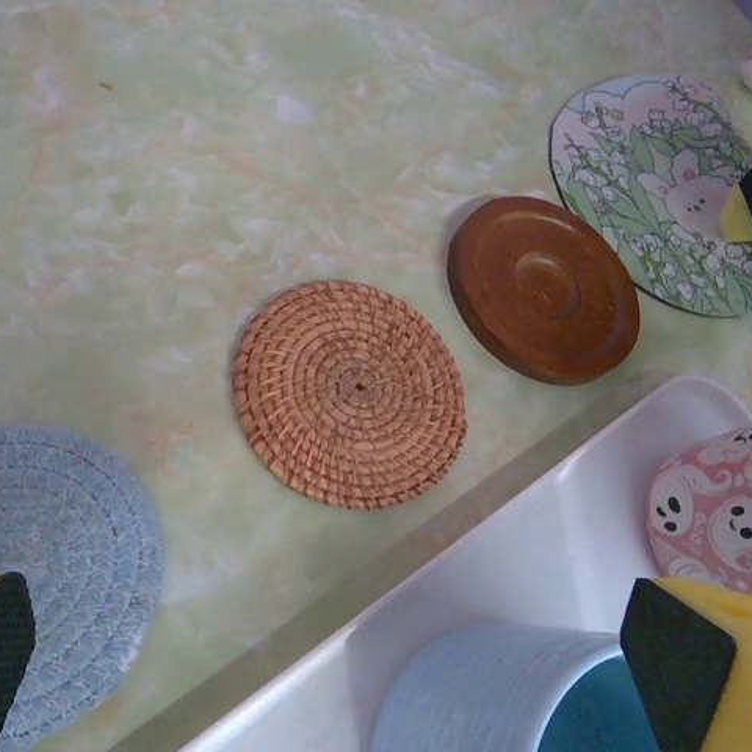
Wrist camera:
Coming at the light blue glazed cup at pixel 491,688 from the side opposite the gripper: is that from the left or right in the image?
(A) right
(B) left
A
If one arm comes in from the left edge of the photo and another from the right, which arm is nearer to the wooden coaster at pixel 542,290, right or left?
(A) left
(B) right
B
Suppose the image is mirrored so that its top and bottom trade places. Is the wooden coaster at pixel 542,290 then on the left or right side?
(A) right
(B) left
A
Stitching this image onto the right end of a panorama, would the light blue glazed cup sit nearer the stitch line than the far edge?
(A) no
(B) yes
A
